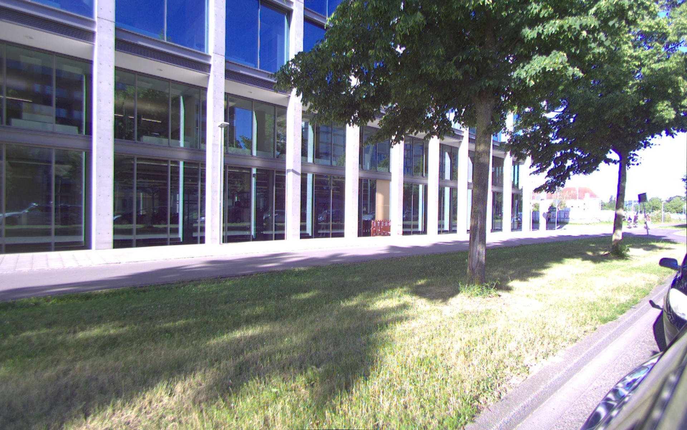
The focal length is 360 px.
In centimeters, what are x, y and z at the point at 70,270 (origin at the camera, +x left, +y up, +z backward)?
(618, -133, -817)

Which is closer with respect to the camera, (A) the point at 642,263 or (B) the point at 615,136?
(A) the point at 642,263

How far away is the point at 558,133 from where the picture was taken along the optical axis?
46.6 ft

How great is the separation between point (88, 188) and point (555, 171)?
17628 millimetres

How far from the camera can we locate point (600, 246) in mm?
15487

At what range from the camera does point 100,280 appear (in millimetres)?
7290

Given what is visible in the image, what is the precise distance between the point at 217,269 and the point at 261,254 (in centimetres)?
258

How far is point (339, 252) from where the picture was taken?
12336mm

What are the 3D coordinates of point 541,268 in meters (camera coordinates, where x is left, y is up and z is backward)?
(-5.36, -1.46, -9.40)

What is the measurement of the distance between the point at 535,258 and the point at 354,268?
6.24 metres

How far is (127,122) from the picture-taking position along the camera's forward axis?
2379 cm

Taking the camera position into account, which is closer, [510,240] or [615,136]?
[615,136]

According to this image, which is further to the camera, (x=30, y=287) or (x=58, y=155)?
(x=58, y=155)

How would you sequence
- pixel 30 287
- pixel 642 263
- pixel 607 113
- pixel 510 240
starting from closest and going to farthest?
1. pixel 30 287
2. pixel 642 263
3. pixel 607 113
4. pixel 510 240

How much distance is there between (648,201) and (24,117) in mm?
38417

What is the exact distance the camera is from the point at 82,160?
12.9 meters

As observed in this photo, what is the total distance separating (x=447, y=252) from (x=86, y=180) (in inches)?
571

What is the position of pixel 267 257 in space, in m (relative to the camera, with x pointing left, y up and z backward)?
(2.17, -1.37, -10.76)

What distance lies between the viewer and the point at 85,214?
12969 millimetres

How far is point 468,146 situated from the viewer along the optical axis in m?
29.3

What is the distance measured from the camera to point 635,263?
33.5ft

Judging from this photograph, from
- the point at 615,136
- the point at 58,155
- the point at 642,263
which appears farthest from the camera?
the point at 615,136

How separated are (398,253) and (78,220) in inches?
456
